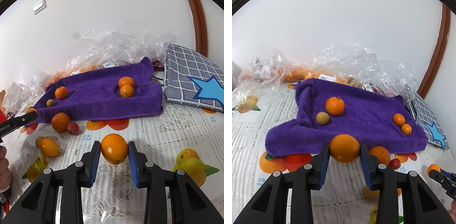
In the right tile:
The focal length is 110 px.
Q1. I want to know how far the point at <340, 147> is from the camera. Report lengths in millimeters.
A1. roughly 103 millimeters

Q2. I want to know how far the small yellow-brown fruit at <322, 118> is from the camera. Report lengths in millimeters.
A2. roughly 192 millimeters

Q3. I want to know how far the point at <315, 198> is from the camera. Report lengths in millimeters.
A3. roughly 95 millimeters

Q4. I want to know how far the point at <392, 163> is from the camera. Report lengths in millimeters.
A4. roughly 161 millimeters

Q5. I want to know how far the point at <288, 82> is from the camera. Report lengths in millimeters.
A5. roughly 307 millimeters

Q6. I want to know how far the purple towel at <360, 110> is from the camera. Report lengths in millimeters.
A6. roughly 292 millimeters

